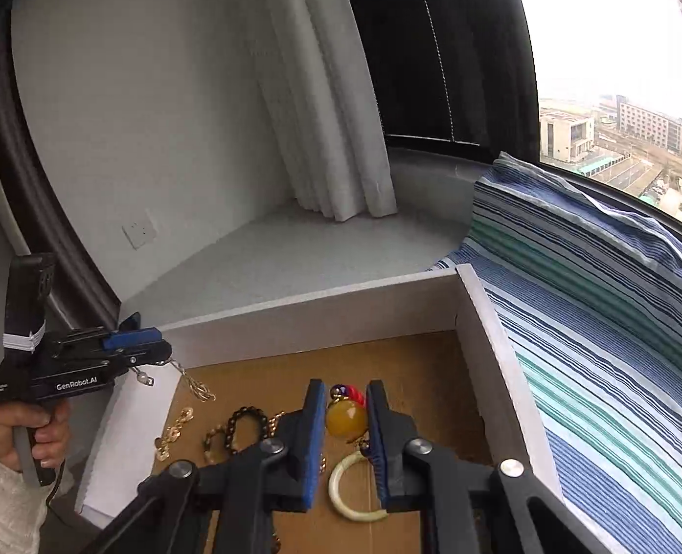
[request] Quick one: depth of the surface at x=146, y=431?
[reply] The depth is 312 millimetres.
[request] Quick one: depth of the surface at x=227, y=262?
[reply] The depth is 739 millimetres.
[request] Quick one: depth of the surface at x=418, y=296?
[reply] The depth is 342 millimetres.
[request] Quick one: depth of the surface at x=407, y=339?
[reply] The depth is 384 millimetres.
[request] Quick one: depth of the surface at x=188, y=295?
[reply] The depth is 664 millimetres.
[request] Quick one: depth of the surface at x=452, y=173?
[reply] The depth is 571 millimetres.
